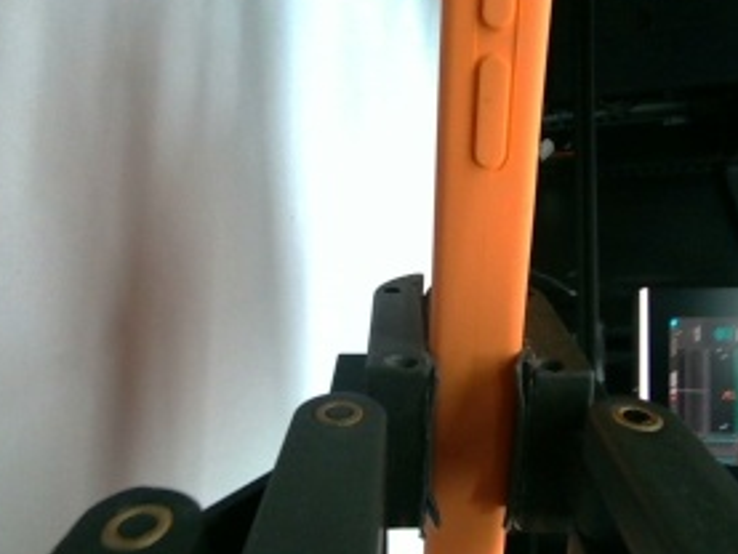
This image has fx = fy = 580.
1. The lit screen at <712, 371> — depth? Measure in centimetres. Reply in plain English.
The depth of the lit screen at <712, 371> is 134.9 centimetres.
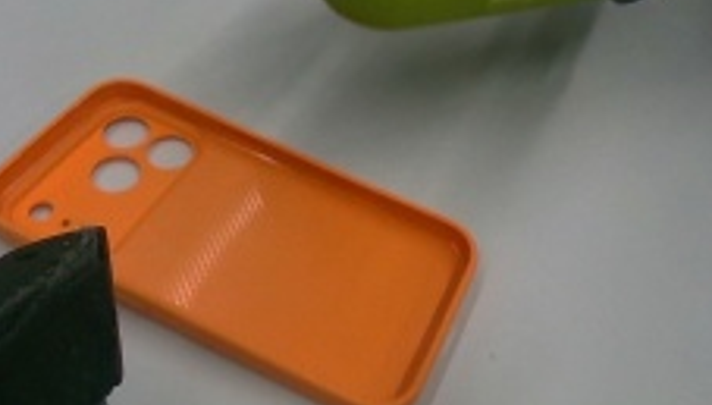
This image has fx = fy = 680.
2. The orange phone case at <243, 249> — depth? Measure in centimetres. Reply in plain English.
The depth of the orange phone case at <243, 249> is 23.0 centimetres.
